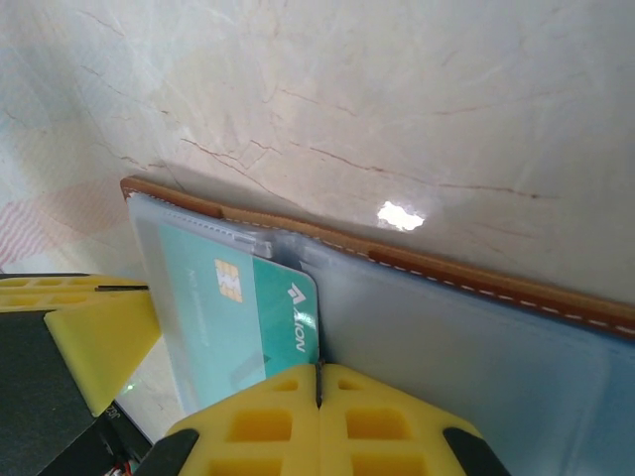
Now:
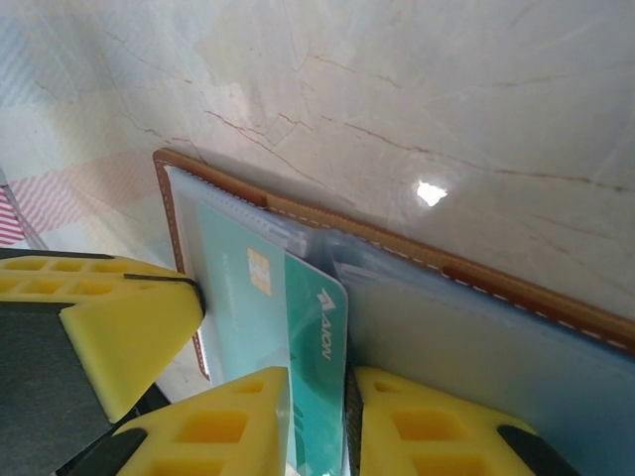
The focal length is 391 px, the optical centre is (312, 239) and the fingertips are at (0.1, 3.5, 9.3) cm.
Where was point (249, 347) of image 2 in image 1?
[221, 361]
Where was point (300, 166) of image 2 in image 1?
[271, 187]
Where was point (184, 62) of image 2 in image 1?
[160, 95]
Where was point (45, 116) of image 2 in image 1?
[14, 146]
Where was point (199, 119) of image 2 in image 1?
[176, 146]
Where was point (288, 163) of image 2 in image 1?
[260, 184]
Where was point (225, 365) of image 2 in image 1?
[196, 387]
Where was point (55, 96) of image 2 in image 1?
[26, 126]
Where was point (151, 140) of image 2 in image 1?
[127, 167]
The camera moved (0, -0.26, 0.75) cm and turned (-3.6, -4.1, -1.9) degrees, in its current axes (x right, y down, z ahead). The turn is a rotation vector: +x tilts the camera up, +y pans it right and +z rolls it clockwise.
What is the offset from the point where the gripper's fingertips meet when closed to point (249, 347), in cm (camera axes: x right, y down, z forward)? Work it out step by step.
Same point in image 1: (221, 361)
Lens distortion: small
With the camera's turn undone = (221, 361) rotated by (3.6, 4.1, 1.9) degrees = (248, 331)
Parallax in y = 331 - 347 = -16 px
Pixels from centre = 331 - 239 = 92 px
Depth = (focal length · move down - pixels from centre · move ahead) / parallax = (391 · (-0.26) - 92 · 0.75) / (-16) = (-101.66 - 69) / (-16) = -170.66 / (-16) = 10.7 cm
Right of the camera = (x - centre x) · depth / focal length = (249 - 312) · 10.7 / 391 = -1.7 cm
Down from the camera = (y - centre y) · depth / focal length = (347 - 239) · 10.7 / 391 = 3.0 cm
Offset = (right, down, depth) - fingertips = (-1.7, 3.0, 10.7) - (0.1, 3.5, 9.3) = (-1.8, -0.5, 1.4) cm
Between the fingers? no
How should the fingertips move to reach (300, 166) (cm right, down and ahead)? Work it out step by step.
Same point in image 1: (271, 187)
Lens distortion: small
With the camera's turn undone = (271, 187) rotated by (3.6, 4.1, 1.9) degrees = (301, 161)
Parallax in y = 161 - 166 = -5 px, too small to triangulate
Depth ≈ 8.3 cm
Right of the camera = (x - centre x) · depth / focal length = (300 - 312) · 8.3 / 391 = -0.3 cm
Down from the camera = (y - centre y) · depth / focal length = (166 - 239) · 8.3 / 391 = -1.5 cm
Offset = (right, down, depth) - fingertips = (-0.3, -1.5, 8.3) - (0.1, 3.5, 9.3) = (-0.4, -5.0, -1.0) cm
Between the fingers? no
